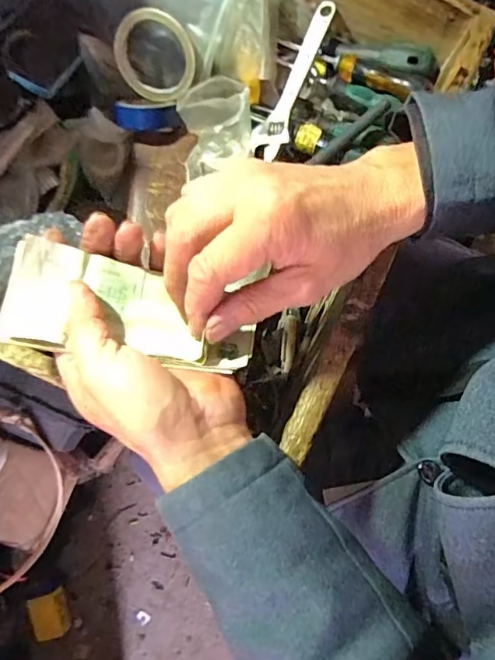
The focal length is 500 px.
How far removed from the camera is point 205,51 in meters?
0.429

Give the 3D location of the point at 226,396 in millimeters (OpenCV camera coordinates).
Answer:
(-11, 41, 295)

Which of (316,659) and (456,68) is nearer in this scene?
(316,659)

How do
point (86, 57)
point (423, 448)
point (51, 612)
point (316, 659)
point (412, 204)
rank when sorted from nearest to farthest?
point (316, 659), point (412, 204), point (423, 448), point (86, 57), point (51, 612)

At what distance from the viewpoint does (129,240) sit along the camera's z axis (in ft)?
1.020

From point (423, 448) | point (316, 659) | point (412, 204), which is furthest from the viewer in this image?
point (423, 448)

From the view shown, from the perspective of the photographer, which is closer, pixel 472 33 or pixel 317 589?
pixel 317 589

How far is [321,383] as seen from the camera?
0.330 m

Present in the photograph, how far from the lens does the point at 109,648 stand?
907 millimetres

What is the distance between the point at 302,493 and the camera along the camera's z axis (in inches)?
11.15

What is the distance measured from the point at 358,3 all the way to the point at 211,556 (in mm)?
445

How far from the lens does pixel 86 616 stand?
92.5 cm

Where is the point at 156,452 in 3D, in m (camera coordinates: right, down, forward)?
(-0.047, 0.066, 0.263)

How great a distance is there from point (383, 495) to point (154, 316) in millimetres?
226

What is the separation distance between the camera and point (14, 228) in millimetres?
344

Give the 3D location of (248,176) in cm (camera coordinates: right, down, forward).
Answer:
(0.2, -7.8, 27.2)

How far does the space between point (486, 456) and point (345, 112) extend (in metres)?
0.356

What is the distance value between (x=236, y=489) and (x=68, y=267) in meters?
0.162

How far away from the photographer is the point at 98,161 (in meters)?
0.448

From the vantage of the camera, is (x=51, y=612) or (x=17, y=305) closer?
(x=17, y=305)

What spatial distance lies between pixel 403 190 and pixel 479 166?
0.145 ft

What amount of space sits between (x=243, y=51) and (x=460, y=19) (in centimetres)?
17.5

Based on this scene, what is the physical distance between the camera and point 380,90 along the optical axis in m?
0.446
